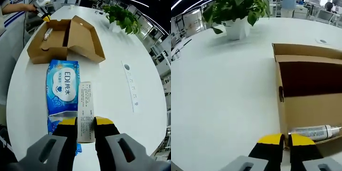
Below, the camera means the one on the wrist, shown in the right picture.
> Range to the open cardboard shoe box at 329,106?
[A] 19.4 centimeters
[B] 95.8 centimeters
[C] 33.0 centimeters
[D] 56.3 centimeters
A
> Range to the point at 280,34?
[A] 50.0 centimeters
[B] 82.1 centimeters
[C] 134.9 centimeters
A
> Range to the table at 201,83?
[A] 32.7 centimeters
[B] 72.0 centimeters
[C] 14.9 centimeters
[D] 6.8 centimeters
A
> Range to the small spray bottle at 315,131?
[A] 67.0 centimeters
[B] 40.1 centimeters
[C] 23.9 centimeters
[D] 14.3 centimeters
D
> Range to the potted plant at 237,10?
[A] 20.4 centimeters
[B] 35.1 centimeters
[C] 60.4 centimeters
[D] 11.8 centimeters
B
> Range to the point at 287,4?
[A] 184.5 centimeters
[B] 119.2 centimeters
[C] 77.0 centimeters
[D] 285.7 centimeters
A
